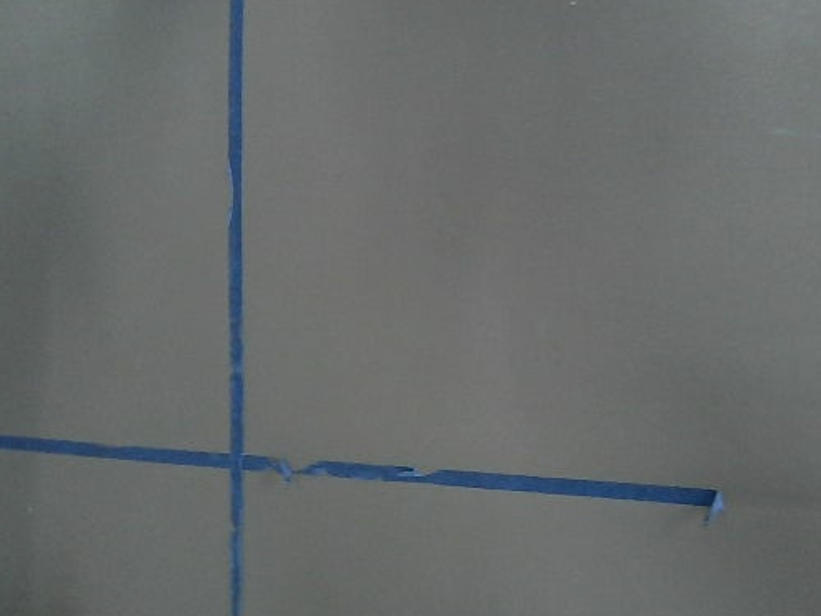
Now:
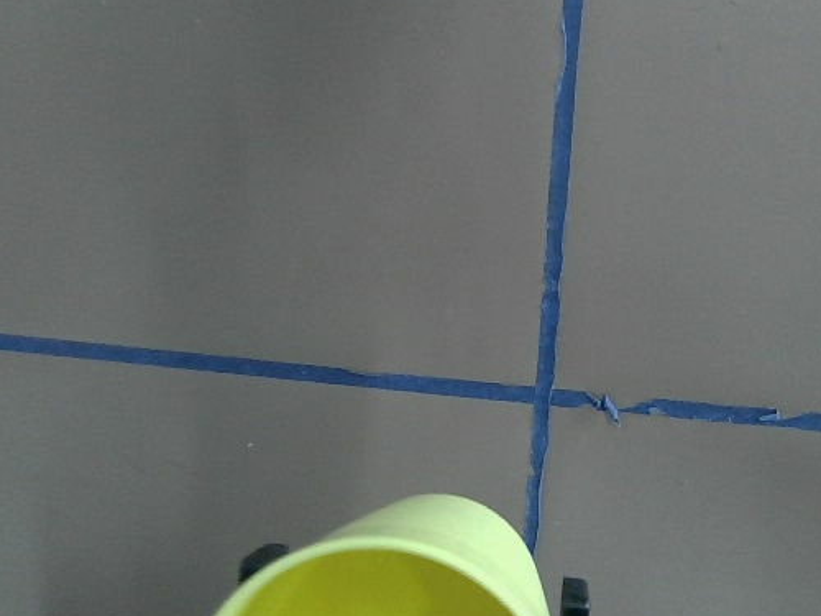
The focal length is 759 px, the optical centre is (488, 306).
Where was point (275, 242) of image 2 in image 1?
[45, 345]
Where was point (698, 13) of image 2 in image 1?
[324, 151]
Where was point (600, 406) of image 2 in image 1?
[279, 470]
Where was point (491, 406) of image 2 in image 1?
[199, 472]
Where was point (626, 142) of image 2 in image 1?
[281, 252]
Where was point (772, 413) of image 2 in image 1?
[411, 470]
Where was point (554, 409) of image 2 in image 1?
[246, 474]
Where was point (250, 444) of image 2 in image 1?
[29, 509]
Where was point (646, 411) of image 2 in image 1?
[314, 472]
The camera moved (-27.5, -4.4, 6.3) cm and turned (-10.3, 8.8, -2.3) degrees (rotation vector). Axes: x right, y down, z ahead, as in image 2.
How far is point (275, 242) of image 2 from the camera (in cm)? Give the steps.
Same point in image 1: (45, 345)
Lens distortion: small
Corrected for the turn = (45, 345) rotated by (10.3, -8.8, 2.3) degrees = (-132, 182)
Shift in x = -132 − 275 = -407 px
Pixels from centre = -132 − 488 = -620 px
Depth = (focal length × move right − pixels from centre × move ahead) ÷ shift = (759 × (-27.5) − (-620) × 6.3) ÷ (-407) = (-20872.5 − (-3906)) ÷ (-407) = -16966.5 ÷ (-407) = 41.7 cm
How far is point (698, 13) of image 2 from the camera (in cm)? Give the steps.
Same point in image 1: (324, 151)
Lens distortion: small
Corrected for the turn = (324, 151) rotated by (10.3, -8.8, 2.3) degrees = (193, -20)
Shift in x = 193 − 698 = -505 px
Pixels from centre = 193 − 488 = -295 px
Depth = (focal length × move right − pixels from centre × move ahead) ÷ shift = (759 × (-27.5) − (-295) × 6.3) ÷ (-505) = (-20872.5 − (-1858.5)) ÷ (-505) = -19014 ÷ (-505) = 37.7 cm
